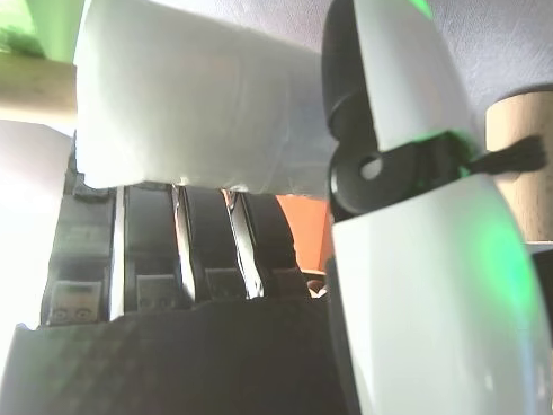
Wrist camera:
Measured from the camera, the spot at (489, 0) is 127 millimetres away.
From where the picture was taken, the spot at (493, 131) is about 187 millimetres away.
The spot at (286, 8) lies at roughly 150 millimetres from the camera.
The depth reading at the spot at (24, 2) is 73 millimetres.
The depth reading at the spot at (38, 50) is 88 millimetres.
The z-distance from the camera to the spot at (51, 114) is 91 millimetres.
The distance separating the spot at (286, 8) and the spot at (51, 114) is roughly 101 millimetres.
